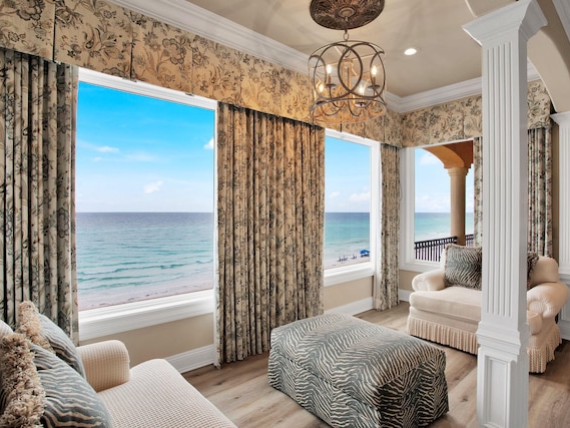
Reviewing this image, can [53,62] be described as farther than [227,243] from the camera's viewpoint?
No

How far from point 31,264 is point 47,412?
5.00 feet

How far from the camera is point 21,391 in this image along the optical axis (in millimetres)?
855

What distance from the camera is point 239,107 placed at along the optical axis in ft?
9.79

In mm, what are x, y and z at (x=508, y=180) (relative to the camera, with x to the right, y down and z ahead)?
(1113, -164, 1654)

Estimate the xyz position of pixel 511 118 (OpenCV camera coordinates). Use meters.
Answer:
(1.12, -0.47, 1.64)

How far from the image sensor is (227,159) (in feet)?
9.50

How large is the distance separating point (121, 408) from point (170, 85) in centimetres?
210

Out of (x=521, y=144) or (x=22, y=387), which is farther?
(x=521, y=144)

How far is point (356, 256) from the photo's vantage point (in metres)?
4.83

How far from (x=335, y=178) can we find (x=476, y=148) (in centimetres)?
177

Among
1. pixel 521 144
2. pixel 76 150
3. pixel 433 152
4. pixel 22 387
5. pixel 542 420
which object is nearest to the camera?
pixel 22 387

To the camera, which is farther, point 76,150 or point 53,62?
point 76,150

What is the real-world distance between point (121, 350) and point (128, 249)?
121 centimetres

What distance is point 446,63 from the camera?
3596mm

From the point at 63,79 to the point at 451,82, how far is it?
4064 millimetres

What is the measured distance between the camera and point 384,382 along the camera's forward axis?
5.96 ft

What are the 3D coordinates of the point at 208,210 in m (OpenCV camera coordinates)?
(-0.71, -0.03, 3.17)

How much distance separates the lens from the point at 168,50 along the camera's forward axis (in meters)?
2.54

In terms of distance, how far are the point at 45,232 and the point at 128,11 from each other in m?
1.59

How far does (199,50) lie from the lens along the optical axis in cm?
271

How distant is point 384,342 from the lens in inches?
84.2

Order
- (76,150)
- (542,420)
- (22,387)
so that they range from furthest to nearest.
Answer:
(76,150) → (542,420) → (22,387)
